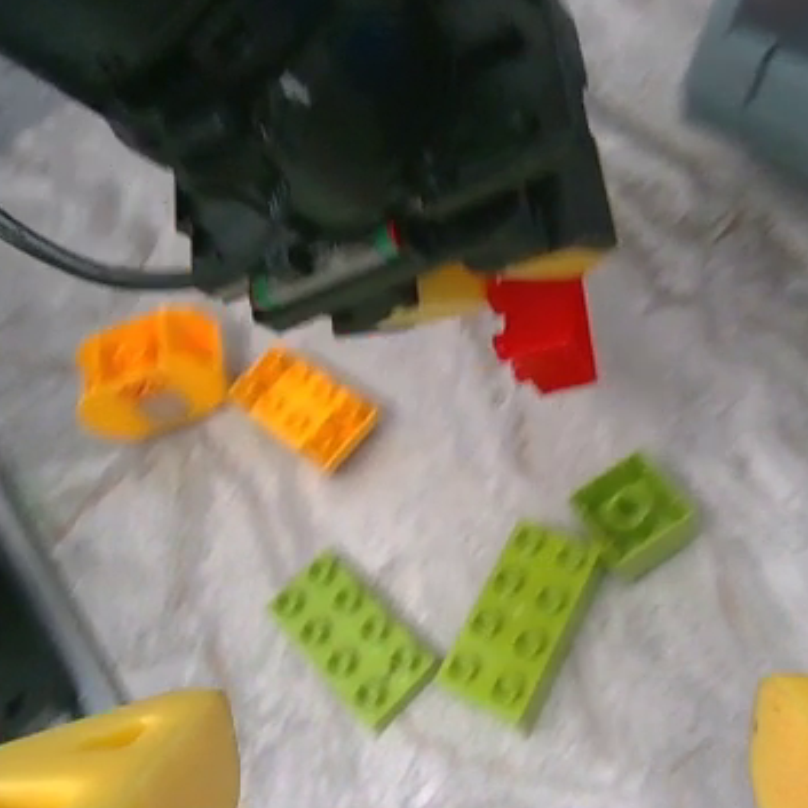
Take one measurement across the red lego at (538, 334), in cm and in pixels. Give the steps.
True size ~ 2.7 cm
Edges: (495, 339), (588, 329)
Apparent size = sqrt((588 - 495)**2 + (339 - 329)**2) = 94 px
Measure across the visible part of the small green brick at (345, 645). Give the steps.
True size ~ 3.1 cm
Edges: (320, 671), (385, 606)
Apparent size = sqrt((385 - 320)**2 + (671 - 606)**2) = 92 px
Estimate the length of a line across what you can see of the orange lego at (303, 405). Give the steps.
True size ~ 3.2 cm
Edges: (281, 439), (325, 373)
Apparent size = sqrt((325 - 281)**2 + (439 - 373)**2) = 79 px
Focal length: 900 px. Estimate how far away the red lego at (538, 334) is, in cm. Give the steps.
Depth = focal length * true size / apparent size = 900 * 2.7 / 94 = 25.9 cm
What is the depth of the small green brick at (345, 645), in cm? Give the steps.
Depth = focal length * true size / apparent size = 900 * 3.1 / 92 = 30.3 cm
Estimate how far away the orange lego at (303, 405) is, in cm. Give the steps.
Depth = focal length * true size / apparent size = 900 * 3.2 / 79 = 36.5 cm
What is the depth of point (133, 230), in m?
0.477
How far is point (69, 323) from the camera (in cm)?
44.9
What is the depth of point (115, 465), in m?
0.392
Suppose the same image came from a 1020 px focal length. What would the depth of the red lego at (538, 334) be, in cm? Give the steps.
Depth = focal length * true size / apparent size = 1020 * 2.7 / 94 = 29.3 cm
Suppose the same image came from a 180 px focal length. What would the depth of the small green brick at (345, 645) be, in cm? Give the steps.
Depth = focal length * true size / apparent size = 180 * 3.1 / 92 = 6.1 cm
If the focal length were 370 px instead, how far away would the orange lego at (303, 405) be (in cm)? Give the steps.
Depth = focal length * true size / apparent size = 370 * 3.2 / 79 = 15.0 cm
